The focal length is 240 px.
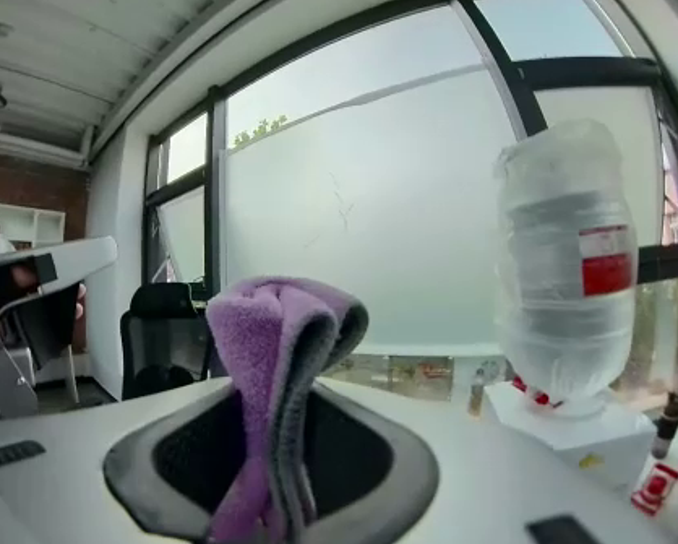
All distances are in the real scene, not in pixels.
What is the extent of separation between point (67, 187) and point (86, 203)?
0.30 metres

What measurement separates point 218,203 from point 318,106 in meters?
0.83

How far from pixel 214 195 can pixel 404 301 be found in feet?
4.03

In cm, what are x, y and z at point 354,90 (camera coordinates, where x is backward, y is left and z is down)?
(-109.0, -12.1, -91.6)

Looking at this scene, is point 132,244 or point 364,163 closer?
point 364,163

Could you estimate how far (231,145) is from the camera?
1400mm

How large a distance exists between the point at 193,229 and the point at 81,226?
1.75m

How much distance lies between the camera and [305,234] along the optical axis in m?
1.19

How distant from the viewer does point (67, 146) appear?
5.016 ft

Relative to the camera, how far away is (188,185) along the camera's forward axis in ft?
4.85

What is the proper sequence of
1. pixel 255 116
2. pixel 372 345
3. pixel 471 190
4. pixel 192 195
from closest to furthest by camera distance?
pixel 471 190 < pixel 372 345 < pixel 255 116 < pixel 192 195

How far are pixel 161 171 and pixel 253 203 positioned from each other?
1272 millimetres

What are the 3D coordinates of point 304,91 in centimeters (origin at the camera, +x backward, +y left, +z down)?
(-119.5, 15.1, -102.9)

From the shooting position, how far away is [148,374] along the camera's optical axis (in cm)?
85.1

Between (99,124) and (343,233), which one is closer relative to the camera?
(343,233)

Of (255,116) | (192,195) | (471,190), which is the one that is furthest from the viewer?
(192,195)

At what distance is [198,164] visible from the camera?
1516 millimetres

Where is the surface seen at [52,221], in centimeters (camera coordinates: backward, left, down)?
(-134.3, 277.6, -48.9)

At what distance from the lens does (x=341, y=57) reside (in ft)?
3.63

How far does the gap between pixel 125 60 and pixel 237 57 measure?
3.169ft

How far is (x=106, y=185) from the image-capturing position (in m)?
1.53

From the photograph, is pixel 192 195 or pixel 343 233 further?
pixel 192 195

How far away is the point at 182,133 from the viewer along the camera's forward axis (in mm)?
1632
